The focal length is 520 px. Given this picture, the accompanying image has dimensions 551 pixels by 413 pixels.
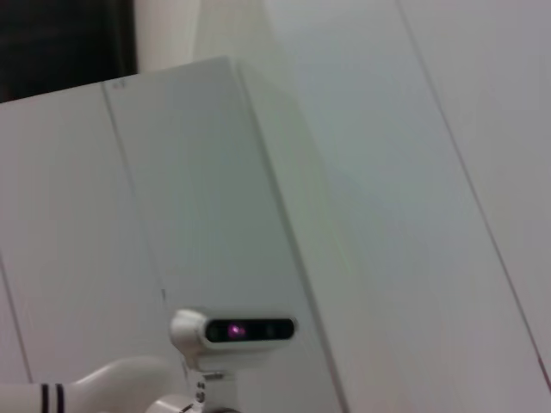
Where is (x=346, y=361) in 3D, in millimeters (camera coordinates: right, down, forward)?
(143, 337, 1148)

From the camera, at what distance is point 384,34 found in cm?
69.6

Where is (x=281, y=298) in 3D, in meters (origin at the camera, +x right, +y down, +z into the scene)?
(0.000, 0.218, 1.263)

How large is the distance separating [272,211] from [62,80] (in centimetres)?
237.3

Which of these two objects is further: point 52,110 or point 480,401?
point 52,110

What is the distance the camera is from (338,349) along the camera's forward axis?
46.26 inches

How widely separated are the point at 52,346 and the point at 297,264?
1.912 feet

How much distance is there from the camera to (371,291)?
94.3 cm

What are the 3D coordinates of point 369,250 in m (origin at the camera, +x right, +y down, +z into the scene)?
(0.154, 0.074, 0.904)

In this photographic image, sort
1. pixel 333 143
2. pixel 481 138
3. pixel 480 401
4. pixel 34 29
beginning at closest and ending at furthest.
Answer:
1. pixel 481 138
2. pixel 480 401
3. pixel 333 143
4. pixel 34 29

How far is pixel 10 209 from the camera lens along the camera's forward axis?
3.910 ft

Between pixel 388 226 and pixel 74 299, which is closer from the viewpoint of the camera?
pixel 388 226

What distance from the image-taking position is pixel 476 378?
2.343 feet

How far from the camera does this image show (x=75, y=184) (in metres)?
1.222

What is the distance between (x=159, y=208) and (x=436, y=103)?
2.573 feet

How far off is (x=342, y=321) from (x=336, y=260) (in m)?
0.147

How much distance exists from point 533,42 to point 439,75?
13.7 cm

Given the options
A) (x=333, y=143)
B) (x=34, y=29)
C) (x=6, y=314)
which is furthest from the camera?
(x=34, y=29)

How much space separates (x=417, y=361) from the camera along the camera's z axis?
2.806ft

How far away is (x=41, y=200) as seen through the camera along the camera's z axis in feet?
3.953

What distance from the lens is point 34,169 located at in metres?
1.213

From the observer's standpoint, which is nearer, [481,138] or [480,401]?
[481,138]

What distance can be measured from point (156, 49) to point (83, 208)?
1.139 m
